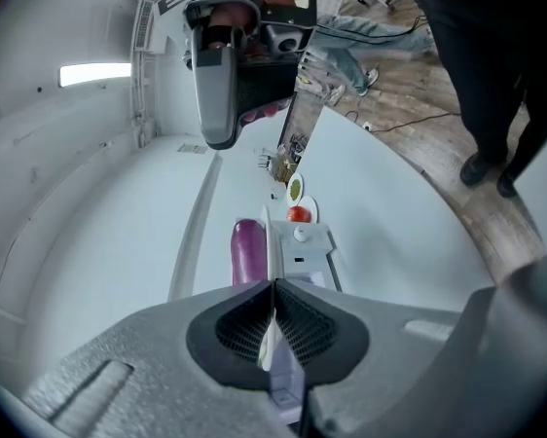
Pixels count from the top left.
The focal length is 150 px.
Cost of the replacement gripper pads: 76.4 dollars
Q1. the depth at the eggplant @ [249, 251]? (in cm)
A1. 14.5

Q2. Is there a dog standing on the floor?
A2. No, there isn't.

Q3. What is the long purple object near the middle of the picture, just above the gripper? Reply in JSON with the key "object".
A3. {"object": "eggplant"}

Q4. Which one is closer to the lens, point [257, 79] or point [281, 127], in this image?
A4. point [257, 79]

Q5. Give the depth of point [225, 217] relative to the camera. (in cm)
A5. 180.5

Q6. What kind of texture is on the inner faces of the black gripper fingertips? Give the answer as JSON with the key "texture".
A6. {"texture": "ridged"}

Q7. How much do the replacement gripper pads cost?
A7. The replacement gripper pads cost 76.4 dollars.

